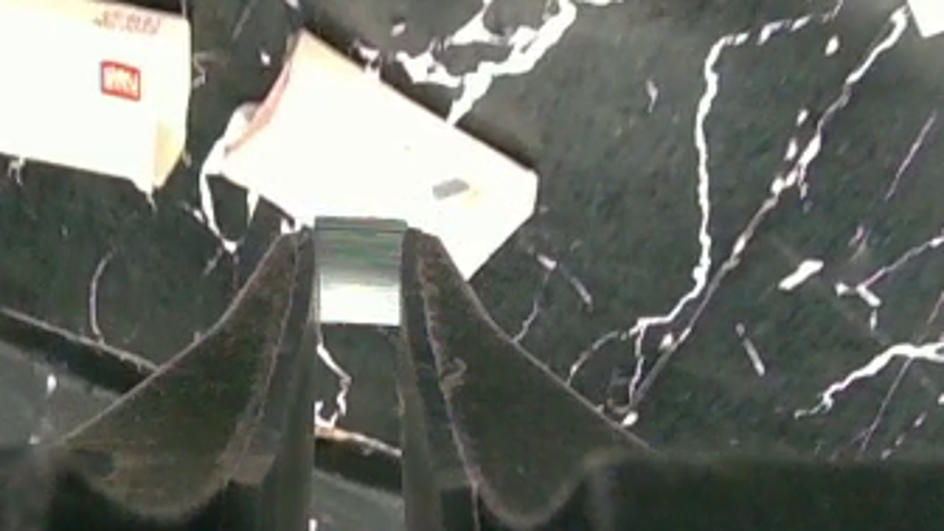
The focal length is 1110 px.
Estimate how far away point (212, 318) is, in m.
0.259
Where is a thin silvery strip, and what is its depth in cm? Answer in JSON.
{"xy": [363, 271], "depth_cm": 15.3}
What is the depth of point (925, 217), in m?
0.209
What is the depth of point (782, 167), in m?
0.209
